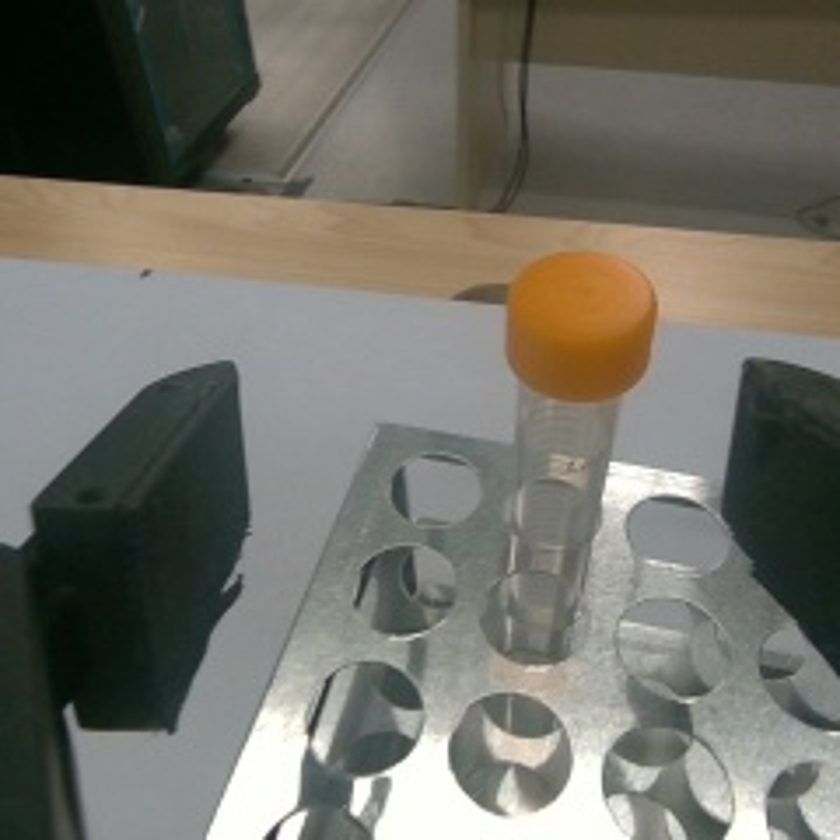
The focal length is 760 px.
Tell me how wide the orange cap is. In millimetres, please.

19 millimeters

distance from camera to the orange cap?
A. 104 millimeters
B. 65 millimeters
C. 41 millimeters

A. 104 millimeters

